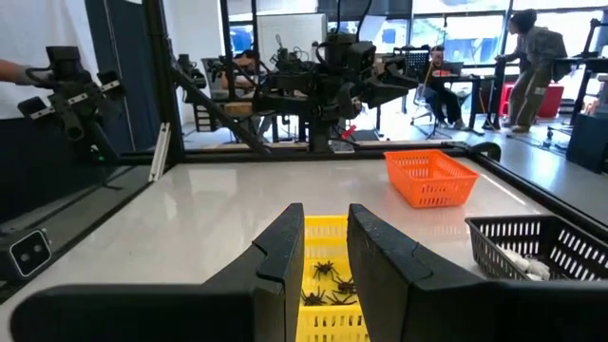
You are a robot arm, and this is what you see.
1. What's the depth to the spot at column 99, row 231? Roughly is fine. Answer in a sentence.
The spot at column 99, row 231 appears at a camera distance of 20in.
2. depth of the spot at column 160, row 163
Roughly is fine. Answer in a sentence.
The depth at the spot at column 160, row 163 is 29in.
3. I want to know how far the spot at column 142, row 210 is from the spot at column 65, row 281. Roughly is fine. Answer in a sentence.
The spot at column 142, row 210 and the spot at column 65, row 281 are 8in apart.
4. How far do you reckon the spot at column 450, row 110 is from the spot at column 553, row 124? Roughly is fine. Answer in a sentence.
The estimated distance from the spot at column 553, row 124 to the spot at column 450, row 110 is 50in.
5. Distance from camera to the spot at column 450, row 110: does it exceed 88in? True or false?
true
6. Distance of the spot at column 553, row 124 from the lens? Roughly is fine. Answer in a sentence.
The spot at column 553, row 124 appears at a camera distance of 139in.
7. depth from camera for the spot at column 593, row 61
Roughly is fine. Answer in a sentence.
The range from the camera to the spot at column 593, row 61 is 118in.
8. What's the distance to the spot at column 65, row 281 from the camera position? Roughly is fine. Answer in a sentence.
Seen from the camera, the spot at column 65, row 281 lies at a depth of 15in.
